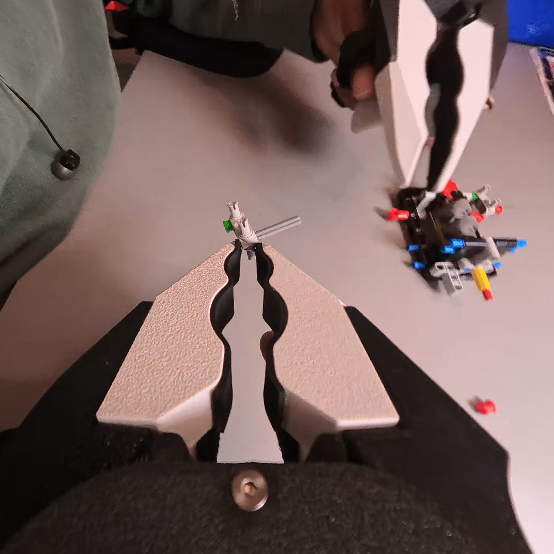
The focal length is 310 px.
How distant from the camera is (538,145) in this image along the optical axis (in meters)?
0.362

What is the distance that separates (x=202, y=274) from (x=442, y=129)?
0.562 feet

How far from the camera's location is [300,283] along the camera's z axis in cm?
10.5

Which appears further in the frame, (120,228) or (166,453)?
(120,228)

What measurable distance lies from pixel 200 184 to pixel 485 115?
13.47 inches

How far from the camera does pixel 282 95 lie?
0.342 metres

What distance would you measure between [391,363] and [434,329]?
17.4cm

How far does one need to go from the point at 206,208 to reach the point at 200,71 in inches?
7.99

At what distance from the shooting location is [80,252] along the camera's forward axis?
21.5 centimetres

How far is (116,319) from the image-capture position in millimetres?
197

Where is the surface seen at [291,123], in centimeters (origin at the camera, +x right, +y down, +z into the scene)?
(1.3, -16.0, 32.2)

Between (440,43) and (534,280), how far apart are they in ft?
0.635

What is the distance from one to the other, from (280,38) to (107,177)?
0.201 metres

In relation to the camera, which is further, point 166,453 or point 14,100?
point 14,100

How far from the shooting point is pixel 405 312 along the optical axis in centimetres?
23.4

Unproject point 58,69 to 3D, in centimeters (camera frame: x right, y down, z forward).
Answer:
(-15.3, -14.4, 20.0)

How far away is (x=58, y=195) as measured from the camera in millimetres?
208

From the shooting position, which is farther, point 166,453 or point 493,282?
point 493,282

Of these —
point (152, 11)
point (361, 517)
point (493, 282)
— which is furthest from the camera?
point (152, 11)

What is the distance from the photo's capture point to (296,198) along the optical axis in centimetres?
27.2

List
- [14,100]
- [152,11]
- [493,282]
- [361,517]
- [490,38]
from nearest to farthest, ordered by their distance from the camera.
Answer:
[361,517]
[14,100]
[490,38]
[493,282]
[152,11]

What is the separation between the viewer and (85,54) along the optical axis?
225 millimetres

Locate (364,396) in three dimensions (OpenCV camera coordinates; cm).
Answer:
(1.9, 2.6, 7.0)
